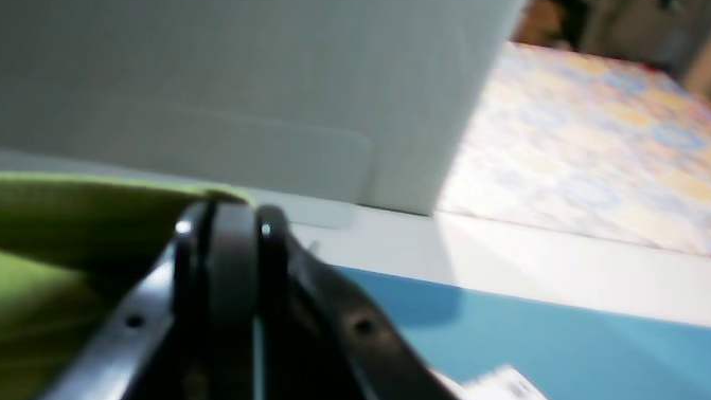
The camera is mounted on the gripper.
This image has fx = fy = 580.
[INFO] the surface at (464, 268) camera distance: 0.68 m
[INFO] the surface at (342, 194) ↔ the surface at (67, 50) distance: 0.37 m
[INFO] the surface at (67, 50) camera depth: 0.61 m
[INFO] the surface at (464, 268) → the surface at (234, 363) length: 0.60 m
[INFO] more distant: the surface at (234, 363) or the surface at (464, 383): The surface at (464, 383)
